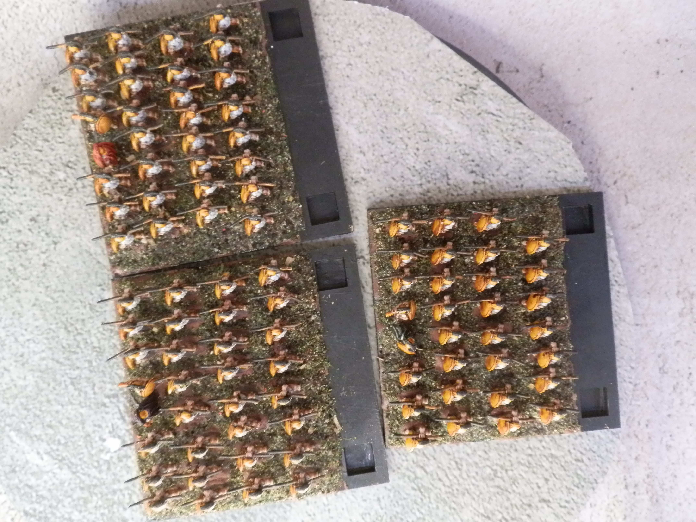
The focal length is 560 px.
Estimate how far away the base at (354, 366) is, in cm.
14.2
